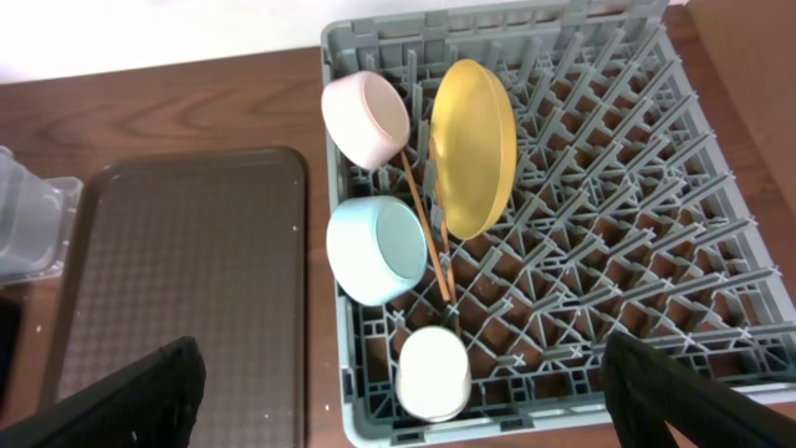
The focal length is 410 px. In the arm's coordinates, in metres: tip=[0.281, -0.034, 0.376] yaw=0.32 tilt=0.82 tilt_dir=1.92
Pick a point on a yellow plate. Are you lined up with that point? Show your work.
Yellow plate: pixel (474, 135)
Going straight down, the gripper lands at: (407, 384)
Offset right in the image: about 0.075 m
Offset up in the image: about 0.253 m
Image right, in the arm's axes = (cos(yaw), sin(yaw)) = (cos(0.32), sin(0.32)) = (0.949, 0.315)
Image up, in the arm's axes = (-sin(yaw), cos(yaw)) = (-0.315, 0.949)
Move = offset right * image right + offset up * image up = 0.075 * (0.949, 0.315) + 0.253 * (-0.315, 0.949) = (-0.009, 0.264) m
Goal = tip + move = (0.281, -0.034) + (-0.009, 0.264) = (0.272, 0.230) m
Distance to move = sqrt((-0.009)^2 + 0.264^2) = 0.264 m
Lined up (within 0.02 m)? 0.264 >= 0.02, so no
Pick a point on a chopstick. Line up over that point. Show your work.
Chopstick: pixel (407, 167)
Going straight down, the gripper lands at: (407, 384)
Offset right in the image: about 0.001 m
Offset up in the image: about 0.257 m
Image right, in the arm's axes = (cos(yaw), sin(yaw)) = (cos(0.32), sin(0.32)) = (0.949, 0.315)
Image up, in the arm's axes = (-sin(yaw), cos(yaw)) = (-0.315, 0.949)
Move = offset right * image right + offset up * image up = 0.001 * (0.949, 0.315) + 0.257 * (-0.315, 0.949) = (-0.080, 0.244) m
Goal = tip + move = (0.281, -0.034) + (-0.080, 0.244) = (0.201, 0.210) m
Distance to move = sqrt((-0.080)^2 + 0.244^2) = 0.257 m
Lined up already (within 0.02 m)? 0.257 >= 0.02, so no
